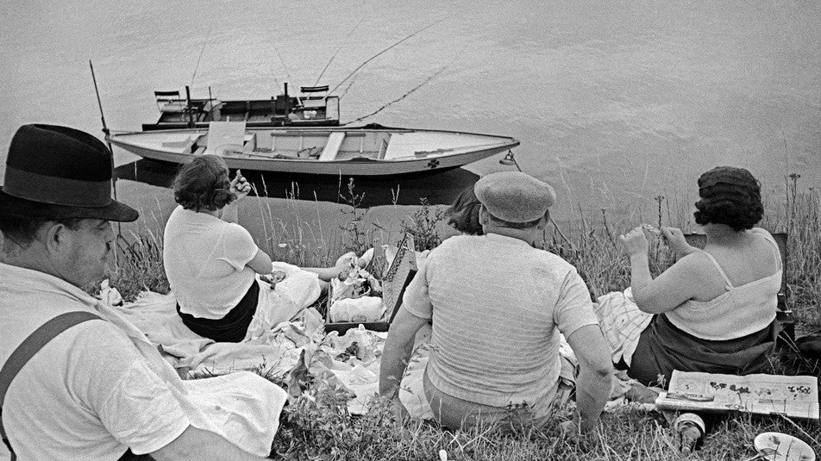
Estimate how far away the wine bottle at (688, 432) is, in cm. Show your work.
Endpoints: (690, 412), (690, 451)
Actual span: about 16.0 cm
Span in pixels = 451 - 412 = 39 px
Focal length: about 670 px
Distance from the camera = focal length * actual span / span in pixels = 670 * 16.0 / 39 = 274.9 cm
